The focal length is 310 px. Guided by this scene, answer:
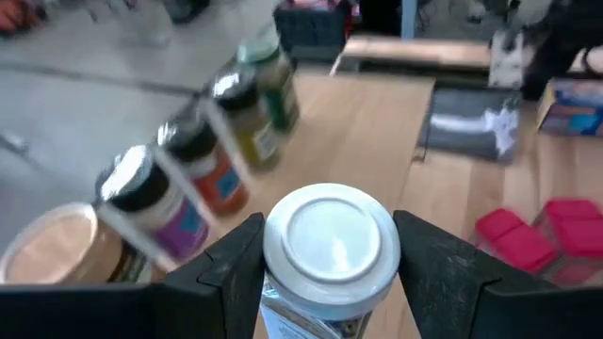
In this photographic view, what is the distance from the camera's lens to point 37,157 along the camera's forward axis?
227.2 centimetres

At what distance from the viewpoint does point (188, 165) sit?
0.257m

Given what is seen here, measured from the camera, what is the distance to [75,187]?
1940 millimetres

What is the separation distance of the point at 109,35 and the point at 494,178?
4.568m

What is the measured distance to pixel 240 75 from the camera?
0.293 meters

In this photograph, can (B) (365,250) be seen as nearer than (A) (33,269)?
Yes

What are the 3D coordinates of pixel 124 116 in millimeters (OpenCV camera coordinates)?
(-1420, -444, 2404)

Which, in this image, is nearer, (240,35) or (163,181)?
(163,181)

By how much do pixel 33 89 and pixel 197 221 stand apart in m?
4.031

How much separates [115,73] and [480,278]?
3603mm

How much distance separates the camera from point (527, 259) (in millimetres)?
290

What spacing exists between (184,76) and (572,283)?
283.1 centimetres

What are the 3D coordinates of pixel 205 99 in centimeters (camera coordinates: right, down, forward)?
(-9.2, -6.8, 28.6)

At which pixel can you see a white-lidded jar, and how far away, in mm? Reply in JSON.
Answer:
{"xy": [329, 234], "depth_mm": 95}

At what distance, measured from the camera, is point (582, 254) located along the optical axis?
287 mm

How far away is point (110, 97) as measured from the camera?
8.723ft

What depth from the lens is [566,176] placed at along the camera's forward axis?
1.401ft

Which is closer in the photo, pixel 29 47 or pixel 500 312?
pixel 500 312
